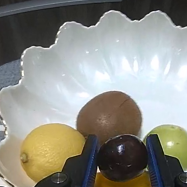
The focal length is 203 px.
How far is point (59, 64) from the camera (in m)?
0.229
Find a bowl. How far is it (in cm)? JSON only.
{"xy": [157, 49], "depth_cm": 26.8}
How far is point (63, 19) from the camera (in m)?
0.642
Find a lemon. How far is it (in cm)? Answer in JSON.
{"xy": [50, 149], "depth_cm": 13.0}
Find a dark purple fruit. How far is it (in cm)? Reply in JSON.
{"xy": [122, 157], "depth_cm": 10.3}
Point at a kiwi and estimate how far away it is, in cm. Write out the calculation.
Pixel: (110, 116)
Endpoints: (76, 124), (139, 109)
Apparent span = sqrt((139 - 76)^2 + (124 - 109)^2) = 65 px
Actual span ≈ 5.9 cm
Depth = focal length * actual span / apparent span = 203 * 5.9 / 65 = 18.4 cm
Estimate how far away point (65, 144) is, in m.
0.138
